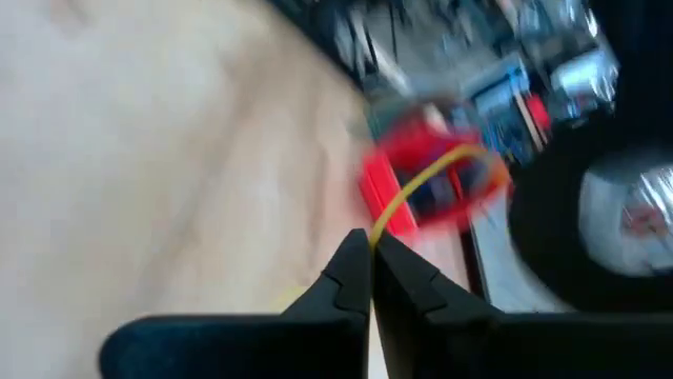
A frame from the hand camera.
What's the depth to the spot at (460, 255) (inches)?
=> 21.8
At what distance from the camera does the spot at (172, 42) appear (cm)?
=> 29.4
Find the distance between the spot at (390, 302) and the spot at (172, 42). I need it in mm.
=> 307
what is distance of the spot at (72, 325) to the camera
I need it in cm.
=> 16.2
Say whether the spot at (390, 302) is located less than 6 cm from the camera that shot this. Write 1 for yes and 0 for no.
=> 0
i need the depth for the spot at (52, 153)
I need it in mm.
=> 189
